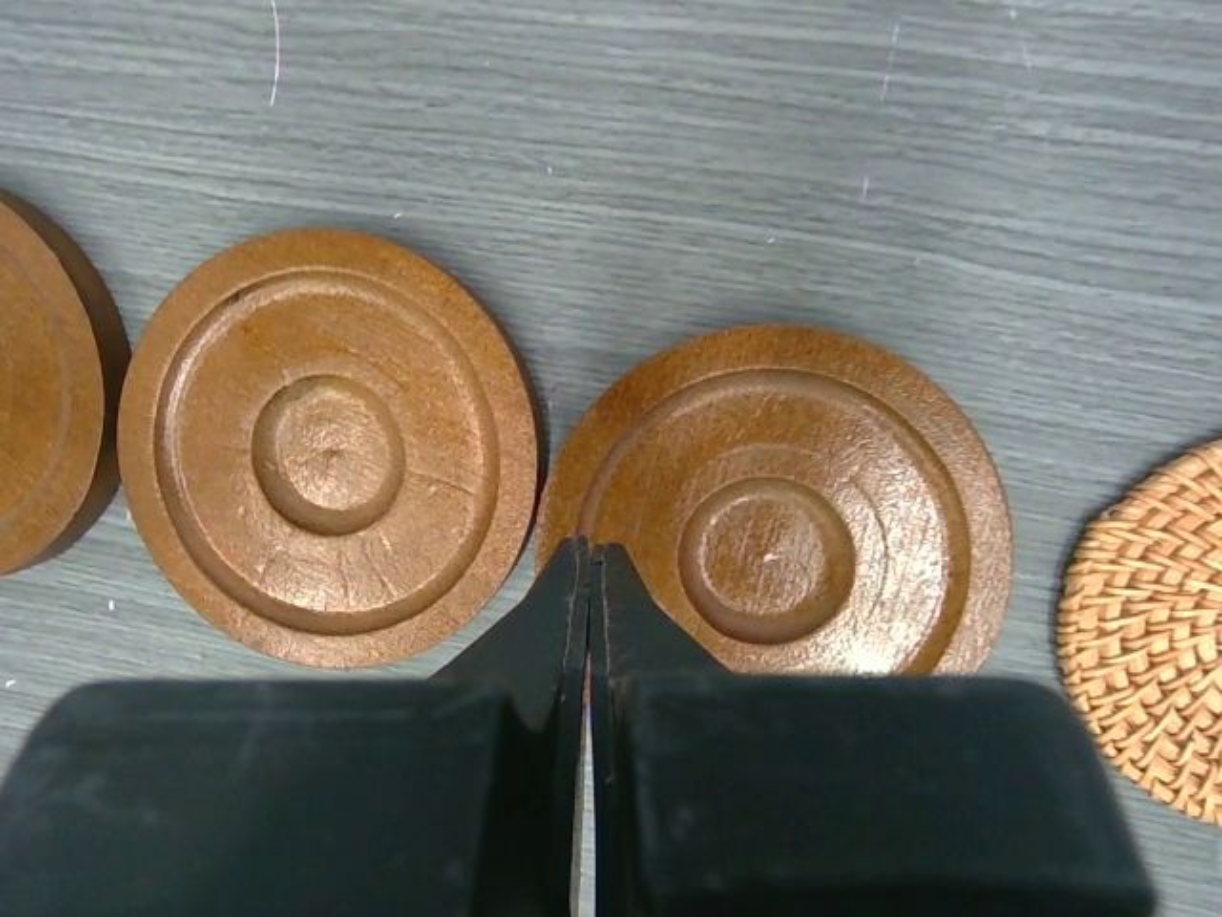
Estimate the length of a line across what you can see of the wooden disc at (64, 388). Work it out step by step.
True span: about 8.2 cm
Edges: (64, 234), (64, 547)
Apparent span = 547 - 234 = 313 px
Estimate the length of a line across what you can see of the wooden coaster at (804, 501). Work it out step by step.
True span: about 10.3 cm
Edges: (545, 499), (1003, 499)
Apparent span = 1003 - 545 = 458 px
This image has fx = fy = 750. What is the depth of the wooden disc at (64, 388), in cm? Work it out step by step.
Depth = focal length * true span / apparent span = 750 * 8.2 / 313 = 19.6 cm
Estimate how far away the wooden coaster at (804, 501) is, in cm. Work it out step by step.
Depth = focal length * true span / apparent span = 750 * 10.3 / 458 = 16.9 cm
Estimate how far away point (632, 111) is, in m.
0.174
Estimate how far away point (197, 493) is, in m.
0.191
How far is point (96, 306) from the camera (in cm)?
18.9
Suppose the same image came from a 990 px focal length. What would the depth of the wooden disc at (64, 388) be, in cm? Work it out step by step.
Depth = focal length * true span / apparent span = 990 * 8.2 / 313 = 25.9 cm
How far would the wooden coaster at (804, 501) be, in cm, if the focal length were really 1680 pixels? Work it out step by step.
Depth = focal length * true span / apparent span = 1680 * 10.3 / 458 = 37.8 cm
